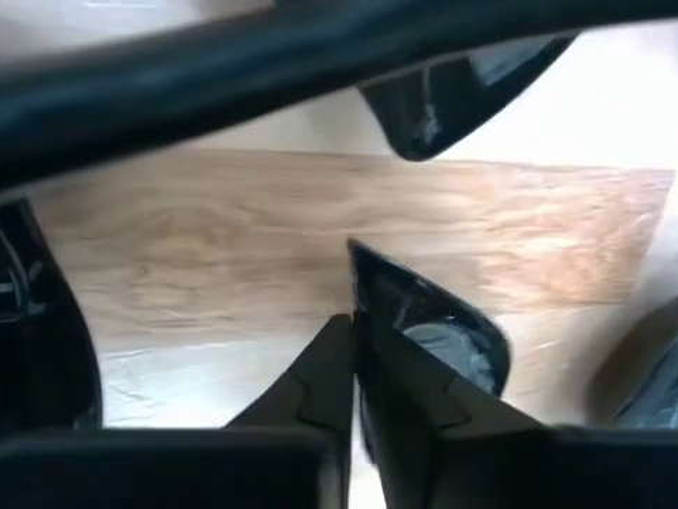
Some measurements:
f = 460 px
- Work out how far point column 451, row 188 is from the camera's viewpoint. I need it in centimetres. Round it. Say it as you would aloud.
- twelve centimetres
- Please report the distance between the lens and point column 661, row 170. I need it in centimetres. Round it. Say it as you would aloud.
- fourteen centimetres
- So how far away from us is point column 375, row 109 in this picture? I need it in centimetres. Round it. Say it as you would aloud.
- nine centimetres
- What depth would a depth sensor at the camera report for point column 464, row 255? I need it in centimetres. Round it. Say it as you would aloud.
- thirteen centimetres
